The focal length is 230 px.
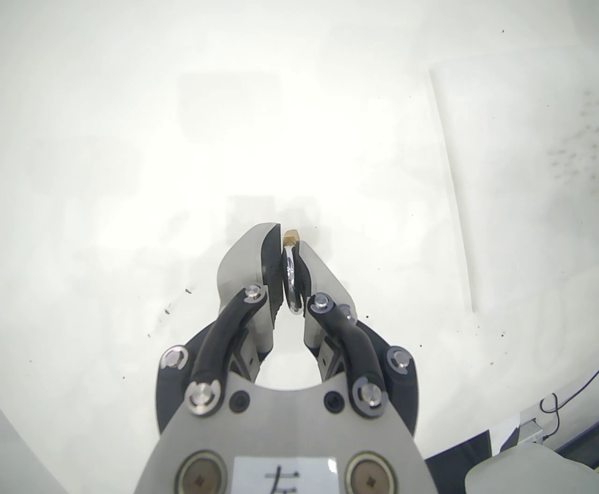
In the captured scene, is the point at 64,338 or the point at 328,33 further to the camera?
the point at 64,338

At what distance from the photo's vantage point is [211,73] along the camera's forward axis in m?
0.148

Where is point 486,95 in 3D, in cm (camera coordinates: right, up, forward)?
(14.9, 11.7, 15.8)

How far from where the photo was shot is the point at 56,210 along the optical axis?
15.6 cm

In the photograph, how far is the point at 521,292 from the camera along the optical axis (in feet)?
0.618

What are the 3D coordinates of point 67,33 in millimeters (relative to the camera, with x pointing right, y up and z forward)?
(-162, 154, 137)

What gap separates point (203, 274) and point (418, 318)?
180 millimetres

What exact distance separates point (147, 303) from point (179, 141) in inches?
4.91

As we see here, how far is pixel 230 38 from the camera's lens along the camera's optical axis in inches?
5.70

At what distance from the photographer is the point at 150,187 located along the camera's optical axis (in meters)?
0.158

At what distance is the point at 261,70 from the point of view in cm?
15.0

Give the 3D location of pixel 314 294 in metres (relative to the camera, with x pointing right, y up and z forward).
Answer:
(0.009, -0.018, 0.086)

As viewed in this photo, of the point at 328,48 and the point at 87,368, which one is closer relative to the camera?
the point at 328,48

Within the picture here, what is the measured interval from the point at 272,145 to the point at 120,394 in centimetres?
24.2

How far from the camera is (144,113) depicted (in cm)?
15.0

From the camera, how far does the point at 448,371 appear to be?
7.86 inches

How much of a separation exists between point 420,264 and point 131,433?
295mm

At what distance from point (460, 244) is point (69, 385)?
0.352 m

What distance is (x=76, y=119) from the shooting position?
0.483 feet

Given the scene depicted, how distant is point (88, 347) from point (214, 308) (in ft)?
0.369
